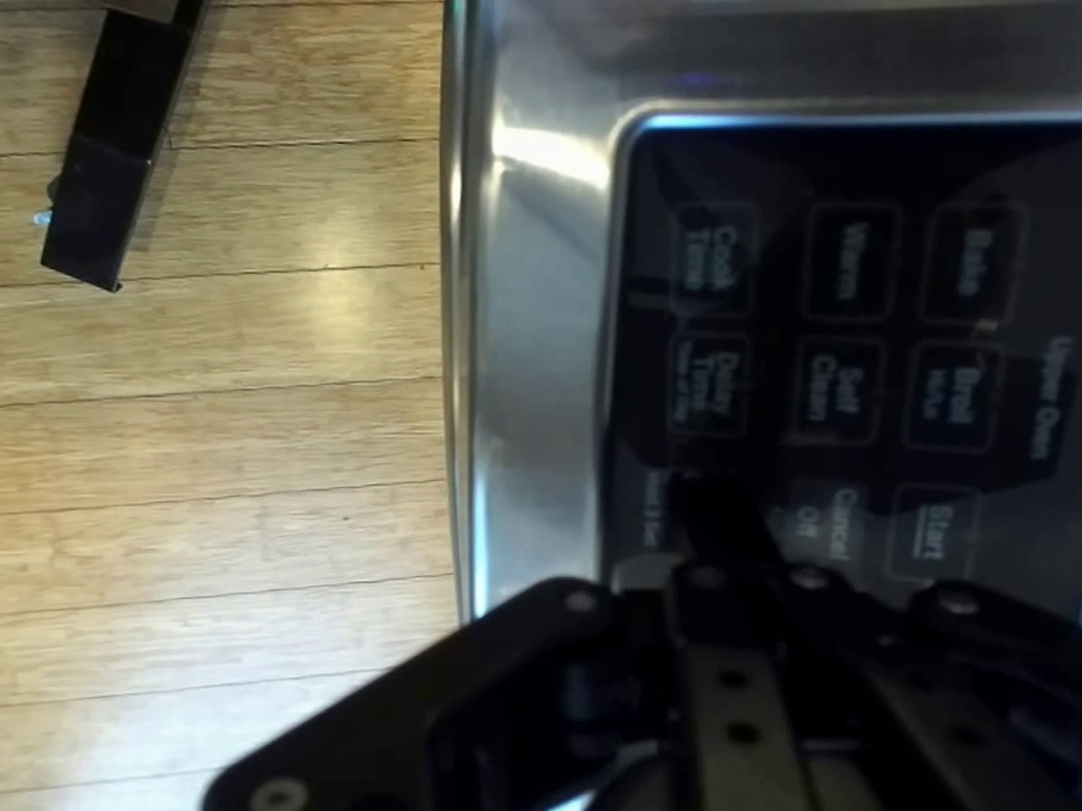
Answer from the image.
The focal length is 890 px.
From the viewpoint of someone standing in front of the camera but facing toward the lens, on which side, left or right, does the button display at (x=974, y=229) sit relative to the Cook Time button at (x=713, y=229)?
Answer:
left
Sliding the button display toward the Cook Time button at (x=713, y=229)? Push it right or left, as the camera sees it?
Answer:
left
